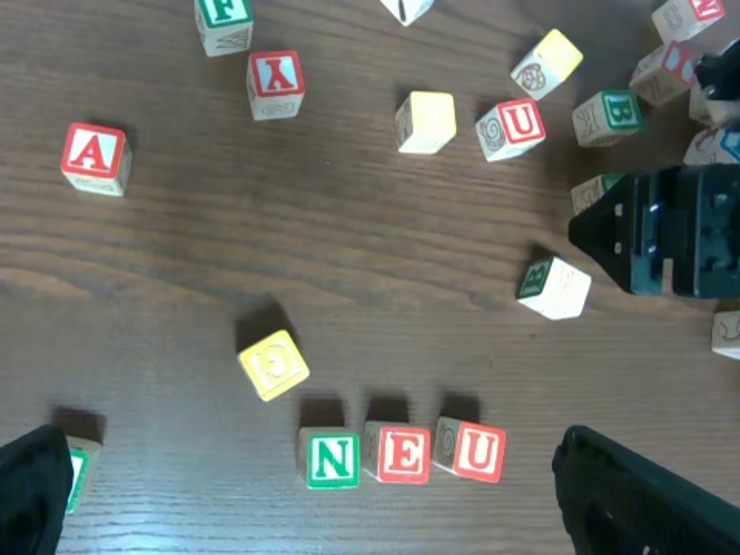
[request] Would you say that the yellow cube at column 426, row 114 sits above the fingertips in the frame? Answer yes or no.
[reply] yes
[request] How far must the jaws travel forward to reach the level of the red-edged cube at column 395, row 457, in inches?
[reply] 5.5 inches
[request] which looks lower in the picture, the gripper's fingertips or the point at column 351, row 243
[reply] the gripper's fingertips
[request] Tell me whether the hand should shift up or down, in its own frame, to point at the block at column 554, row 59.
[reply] up
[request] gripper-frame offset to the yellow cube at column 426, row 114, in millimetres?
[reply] 75 millimetres right, then 25 millimetres up, then 264 millimetres forward
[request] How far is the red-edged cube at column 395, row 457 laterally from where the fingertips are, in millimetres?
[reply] 49 millimetres right
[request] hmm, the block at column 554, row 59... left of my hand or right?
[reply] right
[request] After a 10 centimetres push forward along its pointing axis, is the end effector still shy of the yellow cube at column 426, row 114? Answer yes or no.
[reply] yes
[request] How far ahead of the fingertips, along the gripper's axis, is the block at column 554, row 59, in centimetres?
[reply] 31.1 centimetres
